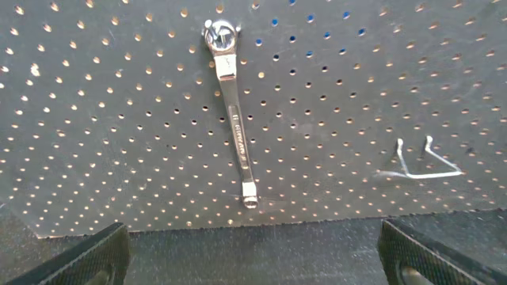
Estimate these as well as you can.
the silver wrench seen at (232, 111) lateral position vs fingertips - 2.3 cm to the left.
